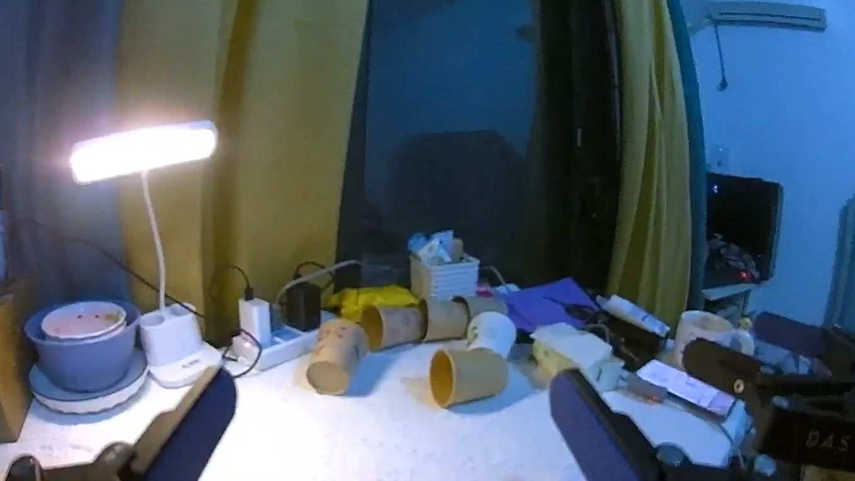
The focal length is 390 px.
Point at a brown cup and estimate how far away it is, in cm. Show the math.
Location: (342, 342)
Opposite edges: (313, 349), (358, 364)
Apparent span = sqrt((358 - 313)^2 + (364 - 349)^2) = 47 px
Real span ≈ 5.8 cm
Depth = focal length * real span / apparent span = 390 * 5.8 / 47 = 48.1 cm
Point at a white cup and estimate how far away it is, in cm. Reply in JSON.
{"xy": [696, 325], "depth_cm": 42.7}
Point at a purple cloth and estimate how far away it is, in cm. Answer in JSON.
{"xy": [535, 308], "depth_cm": 65.8}
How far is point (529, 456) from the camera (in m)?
0.335
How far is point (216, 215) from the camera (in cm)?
50.4
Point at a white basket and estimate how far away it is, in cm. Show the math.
Location: (443, 282)
Opposite edges: (411, 277), (477, 277)
Apparent span = 477 - 411 = 66 px
Real span ≈ 11.7 cm
Depth = focal length * real span / apparent span = 390 * 11.7 / 66 = 69.1 cm
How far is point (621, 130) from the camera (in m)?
1.006
